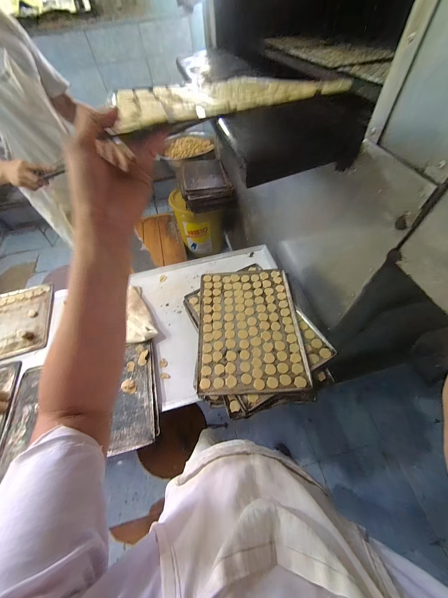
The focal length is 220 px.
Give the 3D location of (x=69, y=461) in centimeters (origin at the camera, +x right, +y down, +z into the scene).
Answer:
(-15.6, 16.3, 21.8)

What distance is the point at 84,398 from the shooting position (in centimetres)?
28.4

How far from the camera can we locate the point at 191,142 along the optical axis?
2.125 metres

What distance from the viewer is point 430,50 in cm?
31.1

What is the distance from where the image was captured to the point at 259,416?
53.99 inches

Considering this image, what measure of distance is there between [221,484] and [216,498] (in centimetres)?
3.2

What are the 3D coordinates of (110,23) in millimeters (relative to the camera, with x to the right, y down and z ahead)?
(-890, -2152, 1696)

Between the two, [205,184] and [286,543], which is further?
[205,184]

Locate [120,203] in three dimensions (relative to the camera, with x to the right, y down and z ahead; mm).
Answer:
(-115, -106, 241)

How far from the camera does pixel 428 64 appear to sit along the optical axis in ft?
1.044

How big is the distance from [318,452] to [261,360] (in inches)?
40.86

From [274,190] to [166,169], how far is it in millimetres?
1673

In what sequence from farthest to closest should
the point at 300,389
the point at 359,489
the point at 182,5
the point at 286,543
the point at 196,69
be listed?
1. the point at 182,5
2. the point at 359,489
3. the point at 196,69
4. the point at 300,389
5. the point at 286,543

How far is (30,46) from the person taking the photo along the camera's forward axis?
77.6 cm

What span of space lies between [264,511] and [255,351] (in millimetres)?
470

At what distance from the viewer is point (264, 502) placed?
233 millimetres

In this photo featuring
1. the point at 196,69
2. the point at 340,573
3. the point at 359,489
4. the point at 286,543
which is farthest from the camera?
the point at 359,489

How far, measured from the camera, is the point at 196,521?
0.834 feet

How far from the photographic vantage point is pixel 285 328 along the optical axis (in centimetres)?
72.6

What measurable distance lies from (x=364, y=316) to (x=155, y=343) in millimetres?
920

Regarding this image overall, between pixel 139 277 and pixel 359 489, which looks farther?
pixel 359 489

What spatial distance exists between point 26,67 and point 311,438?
2.133 m
